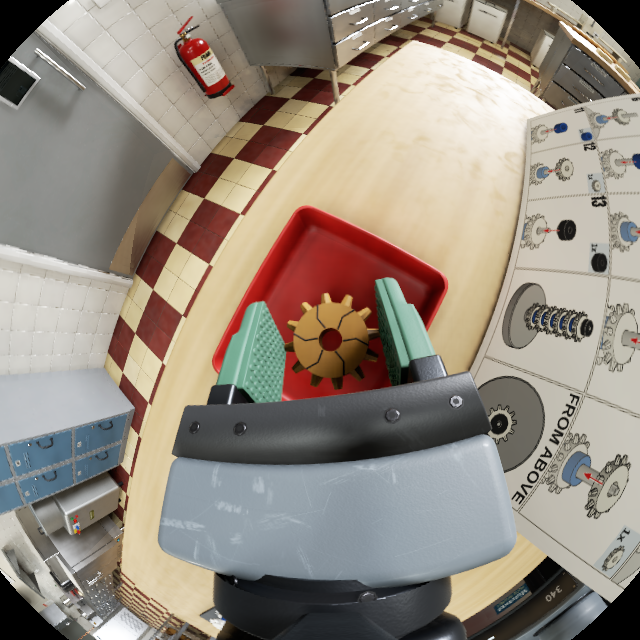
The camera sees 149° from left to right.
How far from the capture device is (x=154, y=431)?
0.699ft

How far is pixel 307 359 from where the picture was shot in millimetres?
134

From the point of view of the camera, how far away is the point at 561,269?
116 millimetres

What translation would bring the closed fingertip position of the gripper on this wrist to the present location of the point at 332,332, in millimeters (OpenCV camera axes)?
(6, 11, 55)

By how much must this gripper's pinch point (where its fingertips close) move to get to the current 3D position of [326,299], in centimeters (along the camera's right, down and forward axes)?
(0.1, -1.1, 1.1)

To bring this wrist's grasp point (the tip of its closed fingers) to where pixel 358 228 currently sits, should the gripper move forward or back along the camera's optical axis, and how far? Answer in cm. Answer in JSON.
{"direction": "forward", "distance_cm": 2.5}

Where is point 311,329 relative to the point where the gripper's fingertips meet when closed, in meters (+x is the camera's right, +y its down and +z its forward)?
(-0.008, 0.007, 0.006)

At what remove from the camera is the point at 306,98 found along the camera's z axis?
1.15 metres

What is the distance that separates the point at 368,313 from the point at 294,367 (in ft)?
0.17

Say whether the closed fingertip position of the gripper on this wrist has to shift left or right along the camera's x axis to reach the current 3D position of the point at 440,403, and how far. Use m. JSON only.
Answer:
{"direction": "right", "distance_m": 0.029}

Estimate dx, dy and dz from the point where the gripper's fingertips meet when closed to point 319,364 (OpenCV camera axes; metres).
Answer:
(-0.003, 0.026, 0.001)

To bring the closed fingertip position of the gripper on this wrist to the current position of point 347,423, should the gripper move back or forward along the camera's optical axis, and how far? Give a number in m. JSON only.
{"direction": "back", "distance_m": 0.072}

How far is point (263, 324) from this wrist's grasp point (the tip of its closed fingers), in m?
0.03

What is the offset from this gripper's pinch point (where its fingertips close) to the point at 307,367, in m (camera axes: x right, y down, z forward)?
(-0.010, 0.027, 0.002)

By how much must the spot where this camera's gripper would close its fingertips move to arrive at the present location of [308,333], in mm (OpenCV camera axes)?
(-10, 9, 6)

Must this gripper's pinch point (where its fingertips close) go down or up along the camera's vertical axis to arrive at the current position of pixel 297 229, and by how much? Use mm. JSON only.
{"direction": "up", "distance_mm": 68}

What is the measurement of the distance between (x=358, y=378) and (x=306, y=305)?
0.05m

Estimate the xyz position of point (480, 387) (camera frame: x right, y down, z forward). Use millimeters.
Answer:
(120, 50, 151)

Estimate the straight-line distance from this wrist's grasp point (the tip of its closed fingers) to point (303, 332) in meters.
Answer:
0.02
